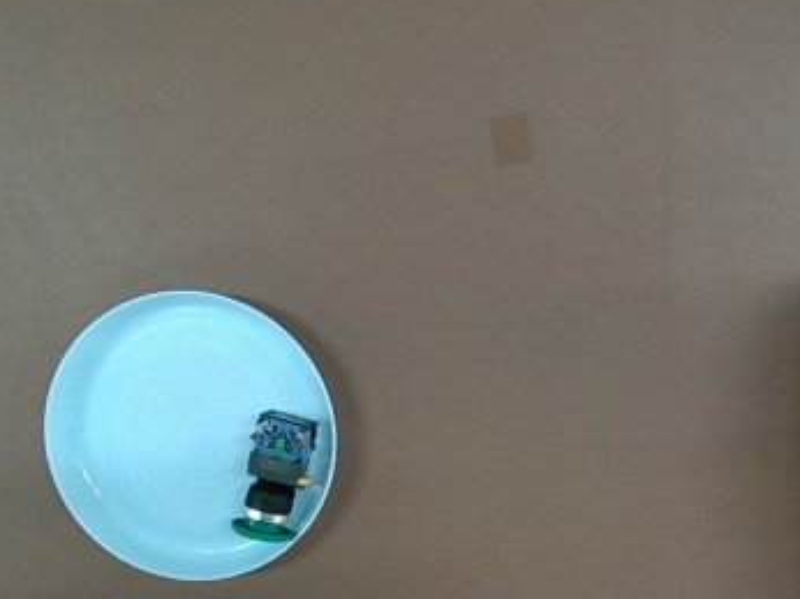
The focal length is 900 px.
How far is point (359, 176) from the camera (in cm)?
55.8
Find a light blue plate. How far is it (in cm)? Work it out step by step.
Position in the image: (163, 389)
Edges: (45, 435), (334, 435)
Apparent size = 334 - 45 = 289 px
Real size ~ 18.4 cm
Depth = focal length * real size / apparent size = 900 * 18.4 / 289 = 57.3 cm
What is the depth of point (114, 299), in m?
0.571
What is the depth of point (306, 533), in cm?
59.0
